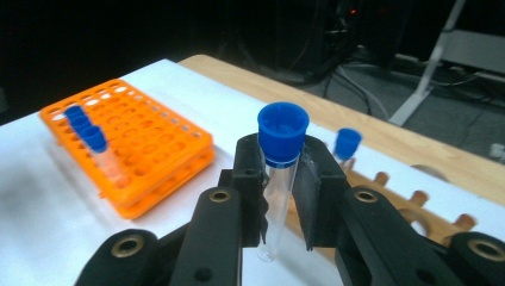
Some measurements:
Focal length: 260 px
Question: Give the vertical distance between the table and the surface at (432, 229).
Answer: 86 millimeters

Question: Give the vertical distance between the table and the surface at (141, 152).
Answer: 49 millimeters

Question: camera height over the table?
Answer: 241 millimeters

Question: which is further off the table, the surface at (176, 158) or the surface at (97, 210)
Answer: the surface at (176, 158)

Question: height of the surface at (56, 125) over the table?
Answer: 49 millimeters

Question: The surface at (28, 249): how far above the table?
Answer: 0 millimeters

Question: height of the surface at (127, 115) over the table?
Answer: 47 millimeters

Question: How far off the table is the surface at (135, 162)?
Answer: 45 millimeters

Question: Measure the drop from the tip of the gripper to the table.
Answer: 161 millimeters

